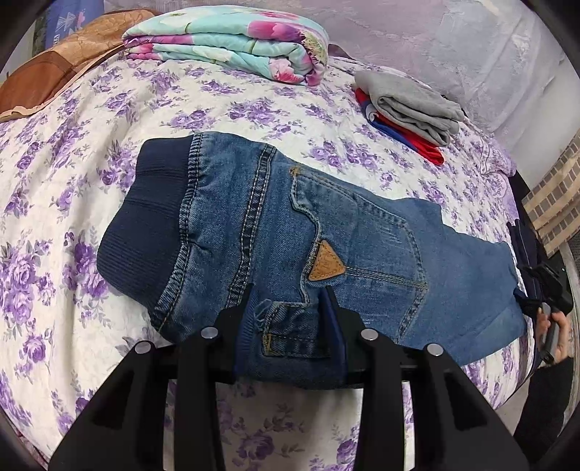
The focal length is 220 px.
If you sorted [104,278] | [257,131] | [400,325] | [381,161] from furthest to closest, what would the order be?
[381,161]
[257,131]
[400,325]
[104,278]

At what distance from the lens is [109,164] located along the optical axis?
0.134 meters

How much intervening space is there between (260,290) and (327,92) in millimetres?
409

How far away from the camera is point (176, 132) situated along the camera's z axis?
0.182 meters

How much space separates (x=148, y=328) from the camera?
96 mm

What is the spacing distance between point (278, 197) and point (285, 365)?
0.089m

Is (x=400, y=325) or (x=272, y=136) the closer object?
(x=400, y=325)

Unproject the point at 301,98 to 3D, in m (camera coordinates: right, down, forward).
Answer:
(0.020, -0.211, 0.290)

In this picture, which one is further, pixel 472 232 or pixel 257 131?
pixel 472 232

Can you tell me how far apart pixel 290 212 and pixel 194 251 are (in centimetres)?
5.5

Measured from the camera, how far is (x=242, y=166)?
12.4cm

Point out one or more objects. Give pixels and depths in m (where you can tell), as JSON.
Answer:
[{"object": "jeans", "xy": [326, 232], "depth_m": 0.126}, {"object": "folded quilt", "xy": [232, 44]}, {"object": "brown cushion", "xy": [58, 65]}, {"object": "bedspread", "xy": [73, 152]}]

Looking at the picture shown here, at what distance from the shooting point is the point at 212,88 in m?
0.243

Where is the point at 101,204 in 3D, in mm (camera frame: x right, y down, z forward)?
(-135, -24, 118)

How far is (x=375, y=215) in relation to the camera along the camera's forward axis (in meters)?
0.152

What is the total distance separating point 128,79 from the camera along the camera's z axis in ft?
0.663

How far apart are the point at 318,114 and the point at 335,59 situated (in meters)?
0.521

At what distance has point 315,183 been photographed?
137 mm
